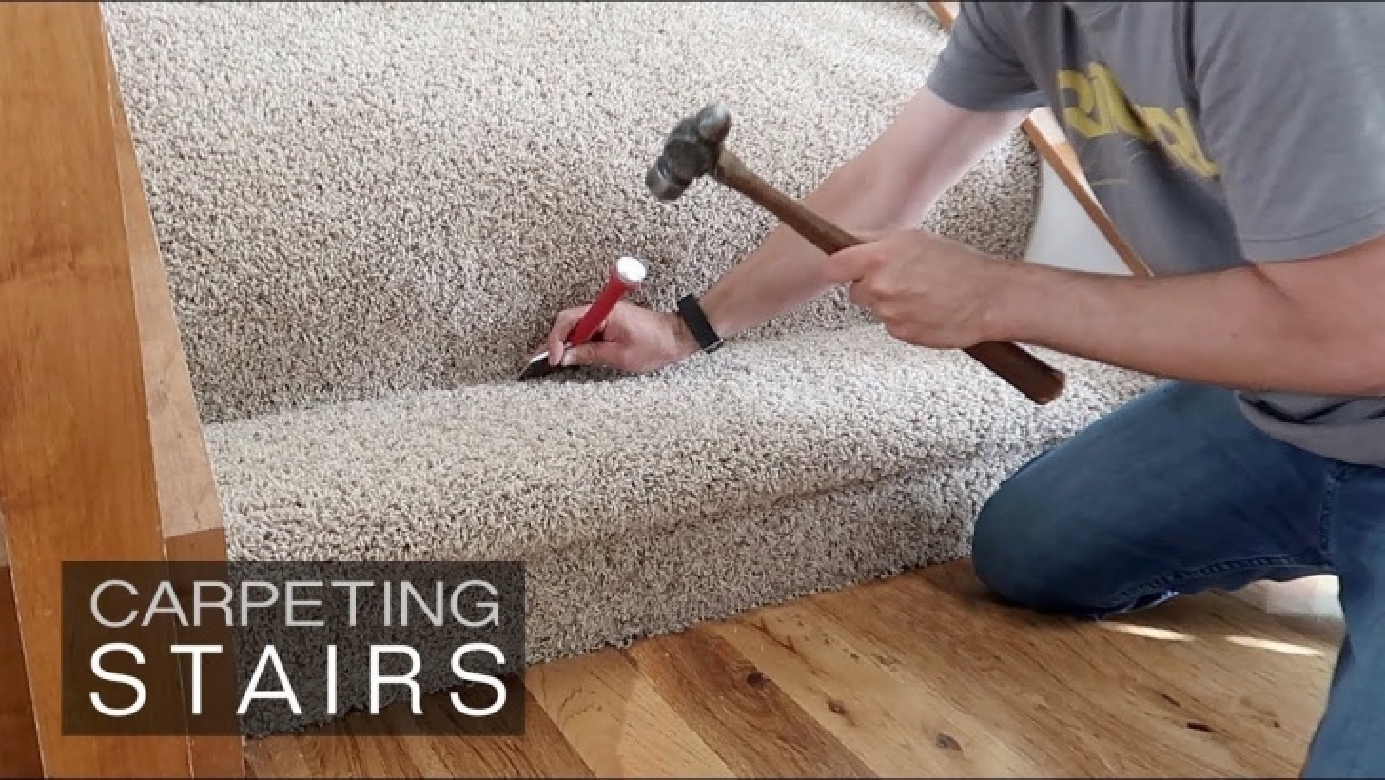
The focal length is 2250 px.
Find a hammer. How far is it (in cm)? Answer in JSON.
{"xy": [737, 175], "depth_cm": 163.4}
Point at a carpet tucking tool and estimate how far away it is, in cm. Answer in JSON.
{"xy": [594, 314], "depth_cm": 191.8}
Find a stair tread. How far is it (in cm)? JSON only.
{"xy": [626, 448], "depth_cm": 180.0}
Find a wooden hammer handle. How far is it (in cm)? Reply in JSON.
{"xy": [839, 240], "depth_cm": 168.0}
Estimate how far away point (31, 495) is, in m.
1.40
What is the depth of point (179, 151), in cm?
188.7
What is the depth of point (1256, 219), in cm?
152.7
